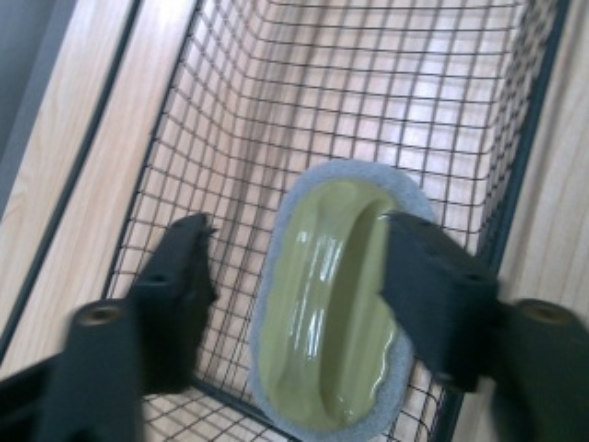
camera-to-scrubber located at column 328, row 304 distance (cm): 16.7
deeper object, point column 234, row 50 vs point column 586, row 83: point column 234, row 50
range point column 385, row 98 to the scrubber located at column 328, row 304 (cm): 12.4
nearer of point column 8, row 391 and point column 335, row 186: point column 8, row 391
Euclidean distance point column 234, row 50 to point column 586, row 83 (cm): 19.7
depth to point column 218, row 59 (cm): 27.3
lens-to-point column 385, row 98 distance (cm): 22.7
